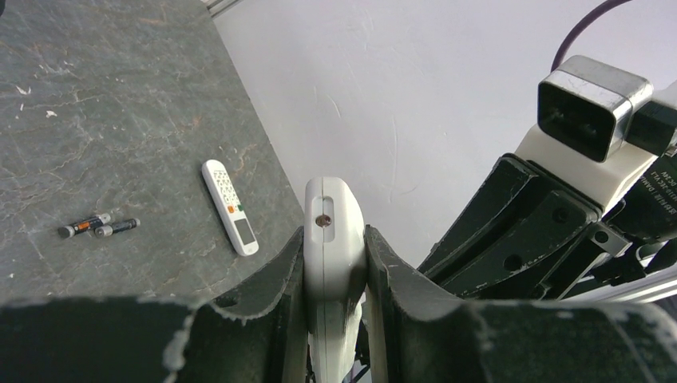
- At what distance from the camera does the spot at (377, 241) appear? (Unit: cm) Round it.
- About 12 centimeters from the camera.
- Given 50 centimeters, is the spot at (121, 245) nearer the camera than that?
- Yes
- Which is nearer in depth, the spot at (603, 65) or the spot at (426, 71)?
- the spot at (603, 65)
